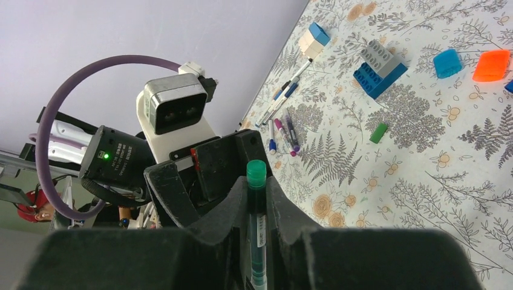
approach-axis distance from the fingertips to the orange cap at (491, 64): 17 centimeters
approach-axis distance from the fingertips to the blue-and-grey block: 25 centimeters
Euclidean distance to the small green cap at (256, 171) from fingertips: 2 centimeters
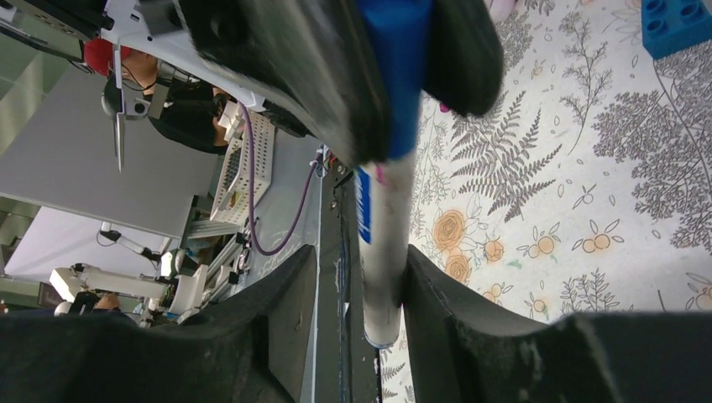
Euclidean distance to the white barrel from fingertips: 5 centimeters
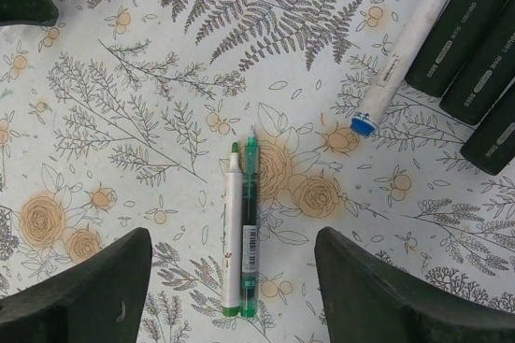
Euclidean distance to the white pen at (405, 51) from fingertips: 17 centimeters
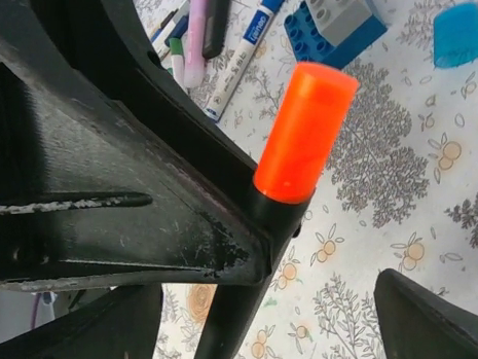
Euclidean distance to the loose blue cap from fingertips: 19 centimeters
